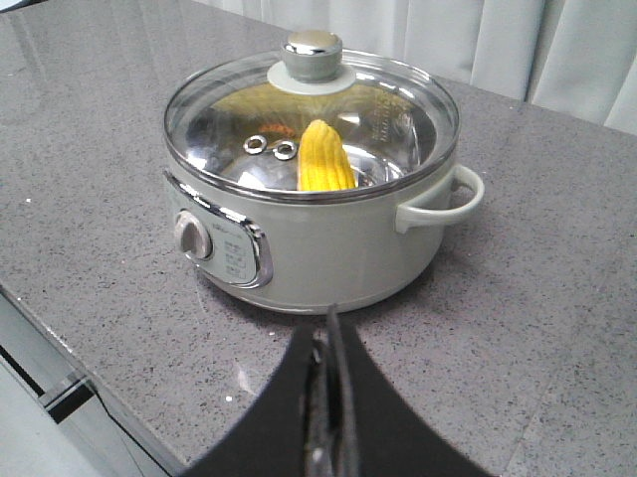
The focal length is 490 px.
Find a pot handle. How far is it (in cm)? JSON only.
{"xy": [410, 216], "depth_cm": 33.5}
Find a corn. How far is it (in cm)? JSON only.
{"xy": [323, 164], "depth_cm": 38.6}
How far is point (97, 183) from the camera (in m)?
0.564
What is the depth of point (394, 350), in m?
0.391
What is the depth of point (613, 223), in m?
0.507
